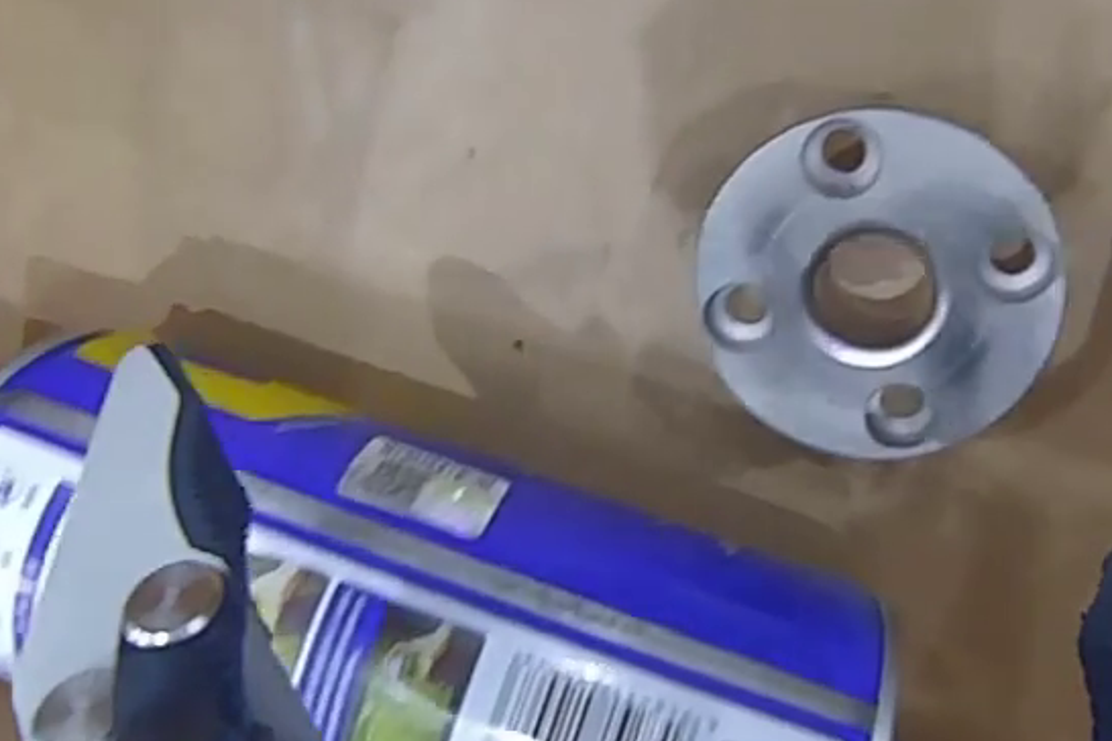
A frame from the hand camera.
[request] Filling the blank in 'the can at pixel (624, 717) is to the ___ of the round metal flange at pixel (878, 261)', which word makes it true, right or left? Format: JSON
[reply] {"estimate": "left"}
[request] Which horizontal direction in the camera image points from the can at pixel (624, 717) toward the round metal flange at pixel (878, 261): left or right? Format: JSON
[reply] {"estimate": "right"}
